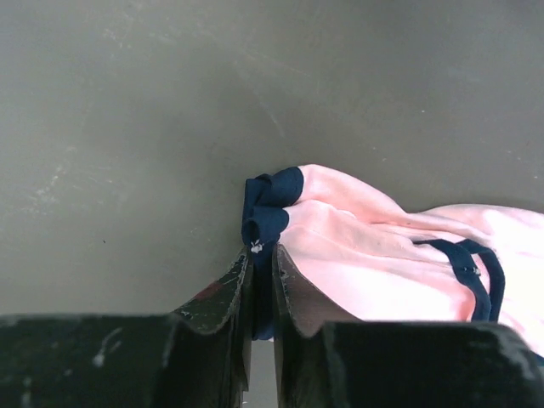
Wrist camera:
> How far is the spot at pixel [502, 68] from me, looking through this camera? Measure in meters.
0.157 m
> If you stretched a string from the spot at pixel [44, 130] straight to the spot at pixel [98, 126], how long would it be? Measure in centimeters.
1.8 cm
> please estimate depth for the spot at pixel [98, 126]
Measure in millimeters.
120 mm
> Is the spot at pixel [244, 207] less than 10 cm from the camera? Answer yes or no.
no
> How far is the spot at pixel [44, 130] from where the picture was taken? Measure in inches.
4.6 in
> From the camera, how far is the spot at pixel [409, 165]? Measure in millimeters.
160 mm
